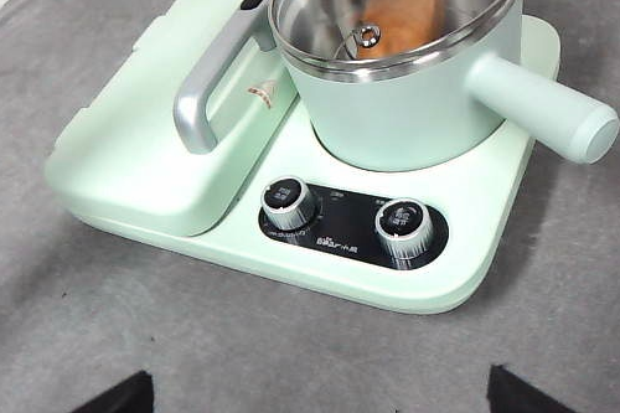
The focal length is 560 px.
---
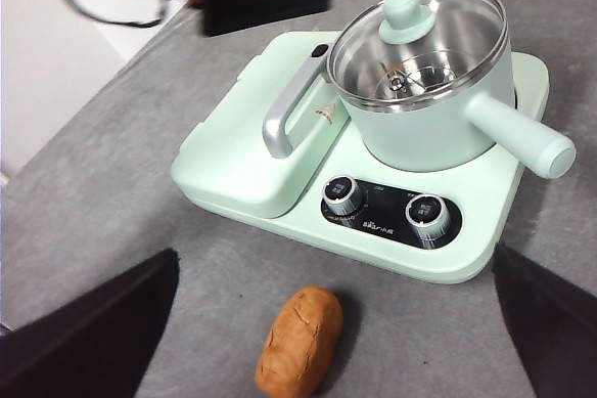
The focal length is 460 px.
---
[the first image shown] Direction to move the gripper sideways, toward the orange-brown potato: right.
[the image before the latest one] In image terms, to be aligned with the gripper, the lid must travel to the left.
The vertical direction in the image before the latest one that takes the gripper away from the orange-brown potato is down.
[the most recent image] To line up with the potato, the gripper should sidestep left.
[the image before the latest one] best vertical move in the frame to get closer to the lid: up
